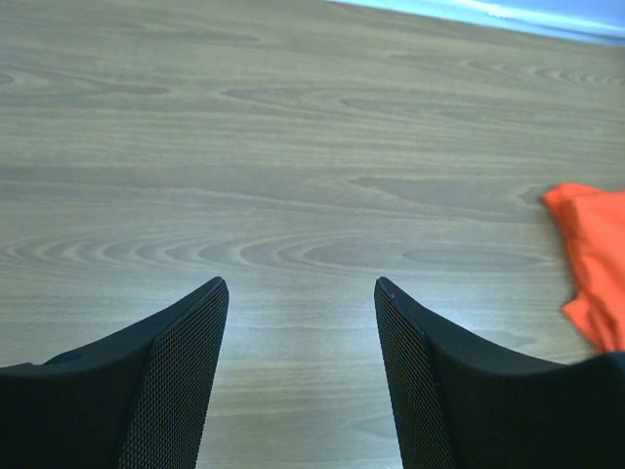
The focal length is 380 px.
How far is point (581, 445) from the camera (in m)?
0.040
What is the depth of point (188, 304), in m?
0.112
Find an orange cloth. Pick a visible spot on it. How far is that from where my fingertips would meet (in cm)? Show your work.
Where the fingertips would meet: pixel (300, 281), depth ≈ 14.9 cm
Orange cloth: pixel (589, 214), depth ≈ 38.1 cm
Forward = object depth - fingertip depth = 38.1 - 14.9 = 23.2 cm
Right of the fingertips ≈ 28.2 cm
Down from the fingertips ≈ -4.2 cm
Distance = √(forward² + right² + down²) = √(23.2² + 28.2² + (-4.2)²) = 36.8 cm
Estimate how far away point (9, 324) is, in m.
0.288
